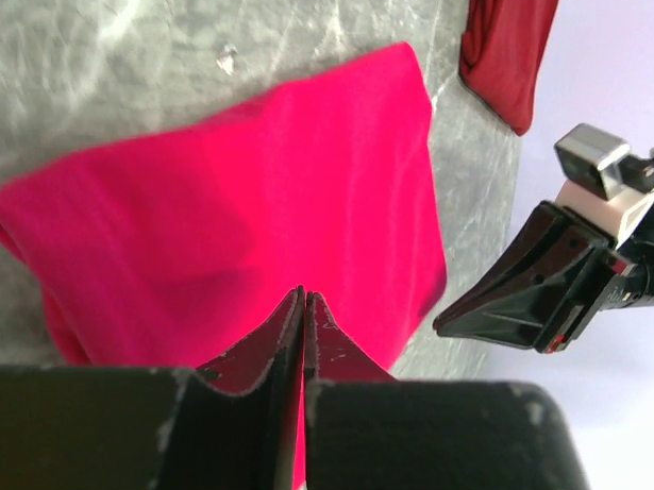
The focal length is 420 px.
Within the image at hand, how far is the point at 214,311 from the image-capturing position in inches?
6.75

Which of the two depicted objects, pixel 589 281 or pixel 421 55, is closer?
pixel 589 281

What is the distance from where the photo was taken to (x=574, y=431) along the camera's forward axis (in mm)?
692

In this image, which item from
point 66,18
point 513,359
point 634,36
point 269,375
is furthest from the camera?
point 513,359

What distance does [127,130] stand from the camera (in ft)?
0.508

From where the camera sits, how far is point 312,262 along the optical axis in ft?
0.716

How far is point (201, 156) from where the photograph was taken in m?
0.158

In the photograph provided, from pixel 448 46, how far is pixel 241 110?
0.271m

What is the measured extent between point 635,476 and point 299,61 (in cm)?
80.4

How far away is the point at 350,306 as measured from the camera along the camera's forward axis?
25.0 centimetres

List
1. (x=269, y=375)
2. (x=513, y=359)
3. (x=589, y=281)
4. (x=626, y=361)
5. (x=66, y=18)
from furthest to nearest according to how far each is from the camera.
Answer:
(x=513, y=359) → (x=626, y=361) → (x=589, y=281) → (x=66, y=18) → (x=269, y=375)

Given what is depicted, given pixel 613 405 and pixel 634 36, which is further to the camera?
pixel 613 405

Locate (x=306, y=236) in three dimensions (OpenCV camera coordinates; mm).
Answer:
(-10, -4, 212)

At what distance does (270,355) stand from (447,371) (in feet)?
1.651

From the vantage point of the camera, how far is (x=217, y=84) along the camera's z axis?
0.604 ft

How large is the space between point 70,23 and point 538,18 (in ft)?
1.821

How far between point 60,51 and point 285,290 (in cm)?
12.9

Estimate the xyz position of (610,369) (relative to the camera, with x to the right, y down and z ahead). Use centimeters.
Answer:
(44.6, 19.5, 65.0)

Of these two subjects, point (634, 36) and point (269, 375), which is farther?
point (634, 36)

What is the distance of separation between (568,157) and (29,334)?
0.317 metres

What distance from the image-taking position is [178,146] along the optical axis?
5.90 inches

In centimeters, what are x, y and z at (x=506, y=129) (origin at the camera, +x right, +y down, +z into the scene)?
(24.5, -15.8, 57.0)

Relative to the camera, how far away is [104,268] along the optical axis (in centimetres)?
13.3
